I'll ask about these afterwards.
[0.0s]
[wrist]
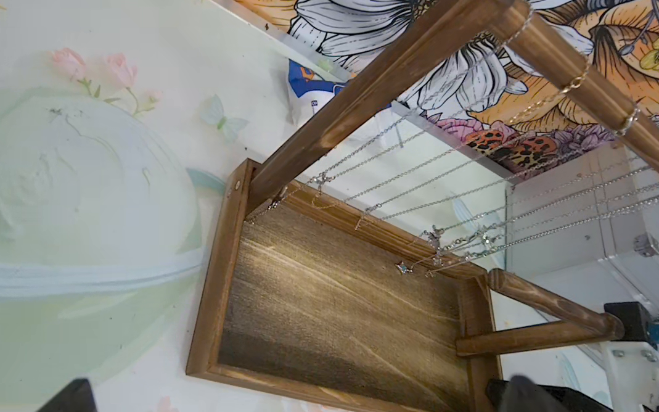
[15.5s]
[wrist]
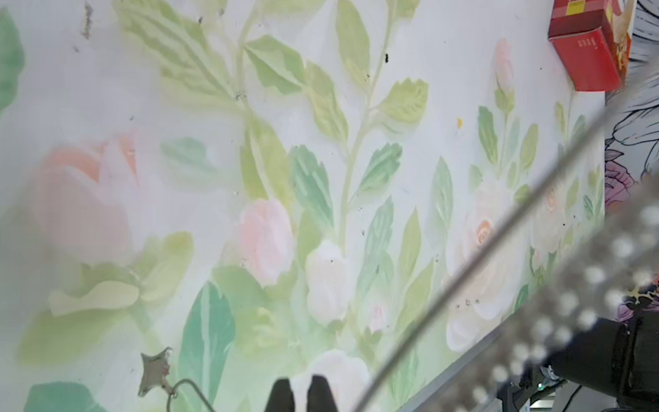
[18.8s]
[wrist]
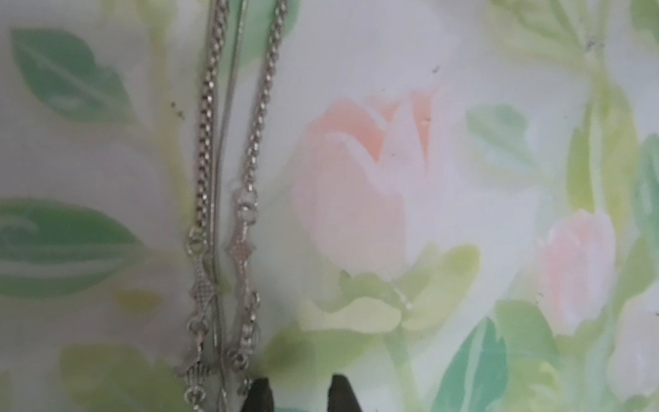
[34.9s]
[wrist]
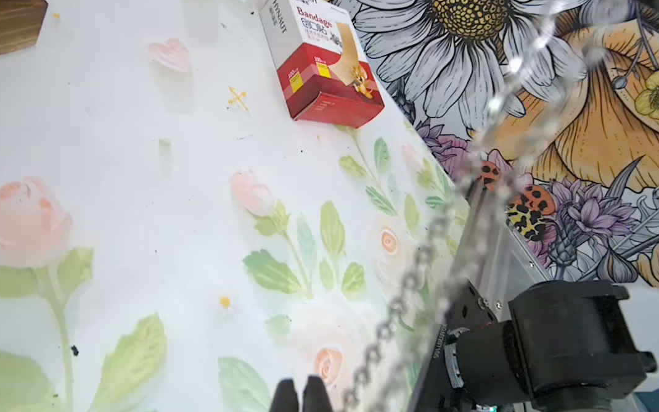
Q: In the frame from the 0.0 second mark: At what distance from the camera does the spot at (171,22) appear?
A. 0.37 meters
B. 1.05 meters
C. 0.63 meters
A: A
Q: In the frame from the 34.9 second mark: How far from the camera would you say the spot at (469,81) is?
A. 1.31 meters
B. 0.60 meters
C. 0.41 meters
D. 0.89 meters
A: B
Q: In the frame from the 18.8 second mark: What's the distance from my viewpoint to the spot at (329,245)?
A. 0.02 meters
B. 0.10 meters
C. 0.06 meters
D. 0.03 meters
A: B
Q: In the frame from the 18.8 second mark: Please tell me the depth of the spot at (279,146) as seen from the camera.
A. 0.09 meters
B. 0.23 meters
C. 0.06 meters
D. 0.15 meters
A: A
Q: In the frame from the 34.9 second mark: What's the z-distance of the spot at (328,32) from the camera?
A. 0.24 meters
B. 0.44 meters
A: B
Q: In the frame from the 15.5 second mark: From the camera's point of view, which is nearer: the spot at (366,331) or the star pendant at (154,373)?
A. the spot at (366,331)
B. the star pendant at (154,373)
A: B
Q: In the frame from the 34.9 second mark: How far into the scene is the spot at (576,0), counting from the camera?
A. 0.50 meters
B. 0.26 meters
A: A
